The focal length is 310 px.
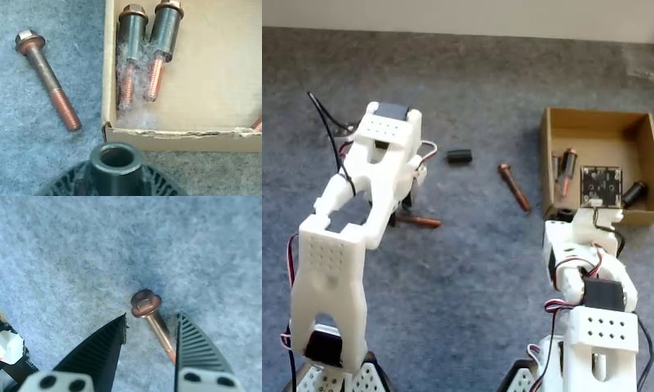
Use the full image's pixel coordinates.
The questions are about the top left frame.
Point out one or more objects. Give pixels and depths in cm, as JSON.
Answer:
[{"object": "cardboard box", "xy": [200, 140], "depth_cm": 16.5}, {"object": "black sleeve", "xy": [114, 193], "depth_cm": 11.0}]

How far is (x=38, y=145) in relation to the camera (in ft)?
0.65

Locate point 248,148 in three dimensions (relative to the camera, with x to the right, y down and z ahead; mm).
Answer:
(70, 30, 188)

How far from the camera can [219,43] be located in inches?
9.12

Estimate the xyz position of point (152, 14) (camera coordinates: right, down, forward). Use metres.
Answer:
(0.016, -0.063, 0.239)

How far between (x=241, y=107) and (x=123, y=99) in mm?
80

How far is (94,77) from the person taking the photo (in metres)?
0.22

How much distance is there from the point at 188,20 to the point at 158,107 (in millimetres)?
75

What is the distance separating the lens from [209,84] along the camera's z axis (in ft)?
0.72

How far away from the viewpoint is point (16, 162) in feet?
0.63

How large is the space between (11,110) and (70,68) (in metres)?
0.05

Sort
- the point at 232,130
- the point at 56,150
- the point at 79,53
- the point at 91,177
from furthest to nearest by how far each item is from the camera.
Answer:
the point at 79,53
the point at 56,150
the point at 232,130
the point at 91,177

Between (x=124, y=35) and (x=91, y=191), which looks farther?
(x=124, y=35)

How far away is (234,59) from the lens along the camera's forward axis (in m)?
0.23

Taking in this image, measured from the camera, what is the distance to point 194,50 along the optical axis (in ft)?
0.75

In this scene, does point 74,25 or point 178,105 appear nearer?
point 178,105

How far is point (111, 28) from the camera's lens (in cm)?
17.1

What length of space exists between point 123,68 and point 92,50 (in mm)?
37
